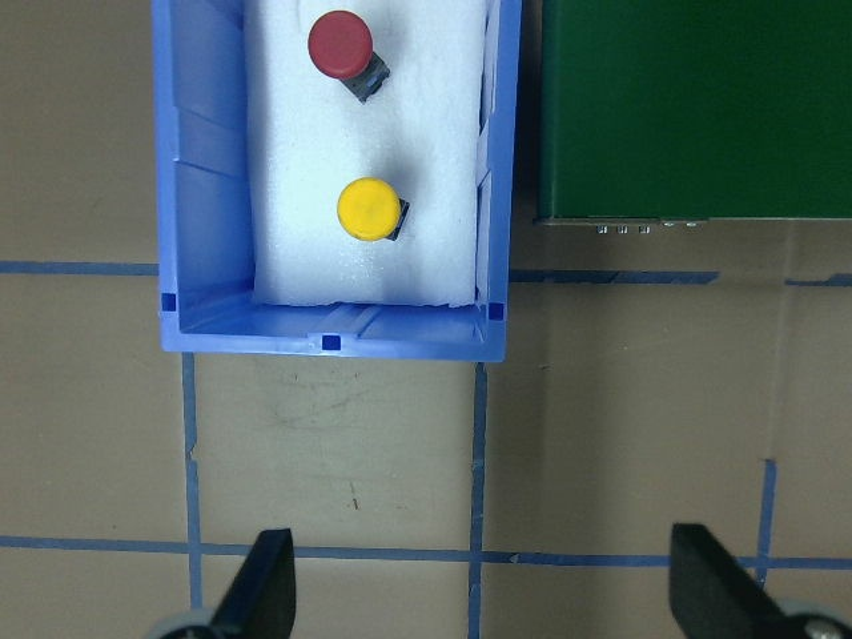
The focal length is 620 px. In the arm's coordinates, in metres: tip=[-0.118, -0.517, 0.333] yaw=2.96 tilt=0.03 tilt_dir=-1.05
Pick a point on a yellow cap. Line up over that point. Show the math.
Yellow cap: pixel (368, 205)
Where the gripper would land: (455, 353)
Offset right in the picture ≈ -0.054 m
Offset up in the picture ≈ 0.108 m
Picture right, in the arm's axes = (cos(yaw), sin(yaw)) = (cos(2.96), sin(2.96)) = (-0.984, 0.181)
Picture up, in the arm's axes = (-sin(yaw), cos(yaw)) = (-0.181, -0.984)
Move = offset right × picture right + offset up × picture up = -0.054 × (-0.984, 0.181) + 0.108 × (-0.181, -0.984) = (0.034, -0.116) m
Goal = tip + move = (-0.118, -0.517) + (0.034, -0.116) = (-0.084, -0.633) m
Distance to move = √(0.034² + (-0.116)²) = 0.121 m
Lined up to begin with (within 0.02 m)? 0.121 ≥ 0.02, so no
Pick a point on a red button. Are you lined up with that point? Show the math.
Red button: pixel (338, 40)
Where the gripper would land: (455, 353)
Offset right in the picture ≈ -0.068 m
Offset up in the picture ≈ 0.204 m
Picture right, in the arm's axes = (cos(yaw), sin(yaw)) = (cos(2.96), sin(2.96)) = (-0.984, 0.181)
Picture up, in the arm's axes = (-sin(yaw), cos(yaw)) = (-0.181, -0.984)
Move = offset right × picture right + offset up × picture up = -0.068 × (-0.984, 0.181) + 0.204 × (-0.181, -0.984) = (0.030, -0.213) m
Goal = tip + move = (-0.118, -0.517) + (0.030, -0.213) = (-0.088, -0.730) m
Distance to move = √(0.030² + (-0.213)²) = 0.215 m
Lined up (within 0.02 m)? 0.215 ≥ 0.02, so no
